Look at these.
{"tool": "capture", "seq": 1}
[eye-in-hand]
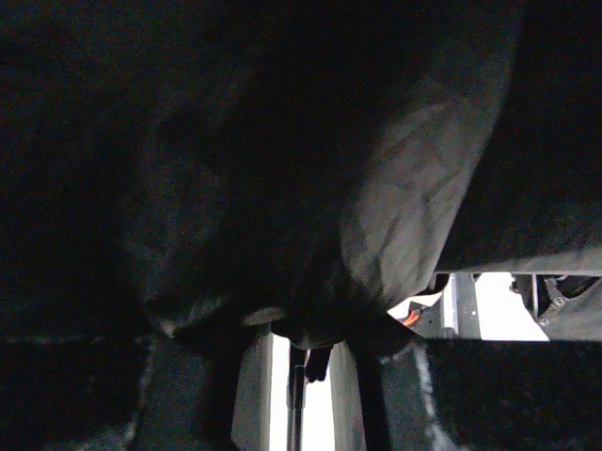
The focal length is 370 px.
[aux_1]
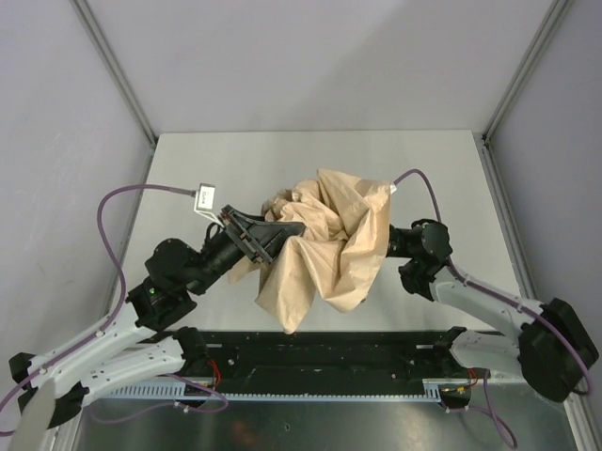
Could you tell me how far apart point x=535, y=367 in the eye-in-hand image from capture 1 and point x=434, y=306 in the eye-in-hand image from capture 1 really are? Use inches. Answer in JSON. {"answer_in": 21.3}
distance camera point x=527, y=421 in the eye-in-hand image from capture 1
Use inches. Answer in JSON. {"answer_in": 1.2}
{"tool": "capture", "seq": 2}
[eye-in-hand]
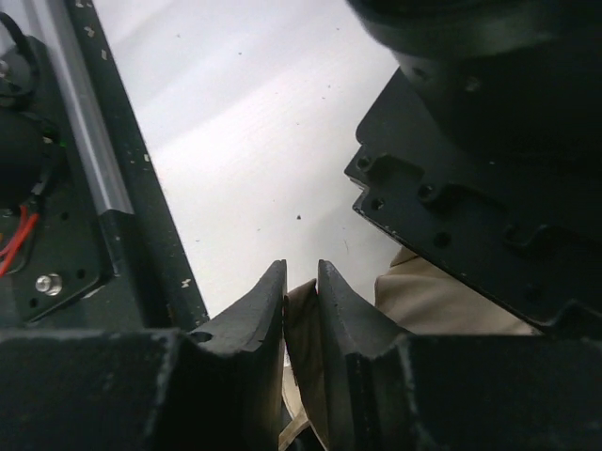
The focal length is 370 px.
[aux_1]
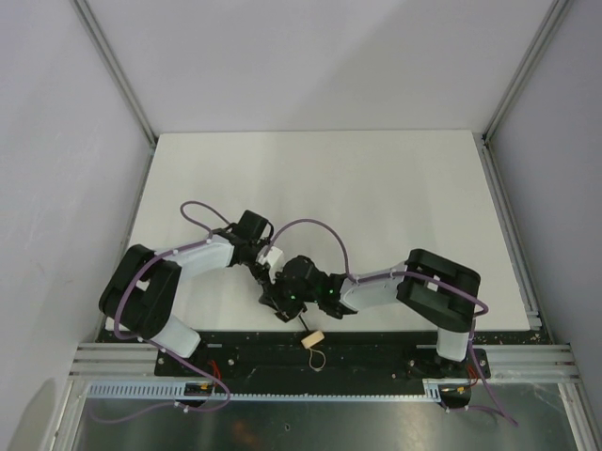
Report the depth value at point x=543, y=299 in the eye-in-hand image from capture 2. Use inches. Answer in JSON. {"answer_in": 2.7}
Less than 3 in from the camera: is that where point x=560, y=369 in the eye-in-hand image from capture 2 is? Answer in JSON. {"answer": true}
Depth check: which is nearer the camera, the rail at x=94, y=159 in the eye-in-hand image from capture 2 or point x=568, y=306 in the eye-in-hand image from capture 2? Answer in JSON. {"answer": "point x=568, y=306 in the eye-in-hand image from capture 2"}
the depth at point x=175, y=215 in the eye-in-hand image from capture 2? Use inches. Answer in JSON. {"answer_in": 8.8}
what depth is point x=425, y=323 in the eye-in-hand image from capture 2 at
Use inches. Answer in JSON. {"answer_in": 4.5}
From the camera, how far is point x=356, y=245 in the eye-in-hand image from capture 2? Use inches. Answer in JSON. {"answer_in": 7.3}
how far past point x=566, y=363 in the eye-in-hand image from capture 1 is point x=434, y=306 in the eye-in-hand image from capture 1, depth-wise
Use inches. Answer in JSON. {"answer_in": 19.8}
